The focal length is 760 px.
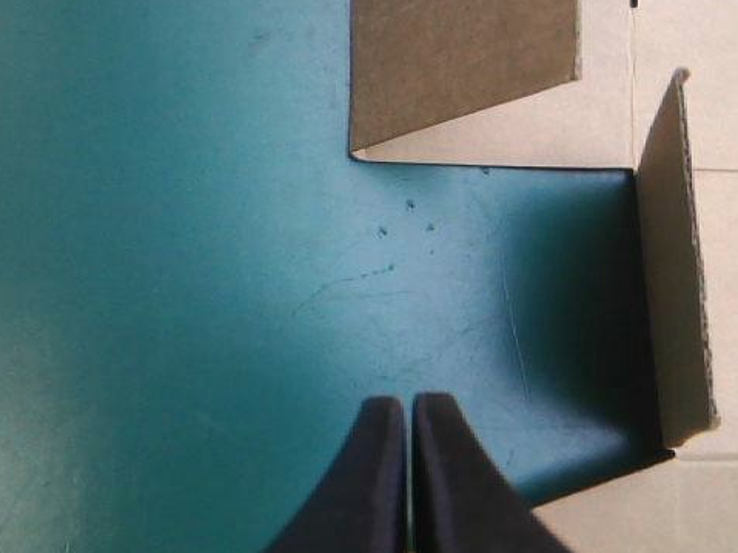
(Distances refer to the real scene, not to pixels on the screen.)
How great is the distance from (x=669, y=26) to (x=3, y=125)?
238 mm

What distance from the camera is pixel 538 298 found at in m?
0.27

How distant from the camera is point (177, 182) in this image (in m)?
0.26

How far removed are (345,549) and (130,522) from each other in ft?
0.64

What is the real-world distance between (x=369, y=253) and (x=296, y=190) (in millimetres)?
33

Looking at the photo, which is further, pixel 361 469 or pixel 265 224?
pixel 265 224

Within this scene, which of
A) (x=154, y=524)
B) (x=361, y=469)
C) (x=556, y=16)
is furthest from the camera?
(x=154, y=524)

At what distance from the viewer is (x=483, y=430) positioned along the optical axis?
263 millimetres

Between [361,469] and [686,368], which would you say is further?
[686,368]

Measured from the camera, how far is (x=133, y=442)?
25.2cm

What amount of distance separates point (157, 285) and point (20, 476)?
0.07 m

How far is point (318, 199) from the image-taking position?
26.4cm

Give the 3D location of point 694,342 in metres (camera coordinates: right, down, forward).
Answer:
(0.096, 0.019, 0.222)

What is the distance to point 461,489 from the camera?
8.8cm

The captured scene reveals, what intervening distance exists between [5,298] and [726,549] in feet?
0.85

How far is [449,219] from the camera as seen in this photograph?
268 mm

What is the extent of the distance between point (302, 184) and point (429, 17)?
0.07 m

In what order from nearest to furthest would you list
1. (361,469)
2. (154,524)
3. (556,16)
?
(361,469), (556,16), (154,524)

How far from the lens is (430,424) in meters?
0.10

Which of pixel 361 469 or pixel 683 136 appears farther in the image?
pixel 683 136

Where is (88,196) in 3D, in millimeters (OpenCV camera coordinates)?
(-92, -27, 257)

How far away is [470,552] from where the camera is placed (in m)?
0.07

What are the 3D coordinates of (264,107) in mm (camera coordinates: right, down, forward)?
(-36, -59, 265)
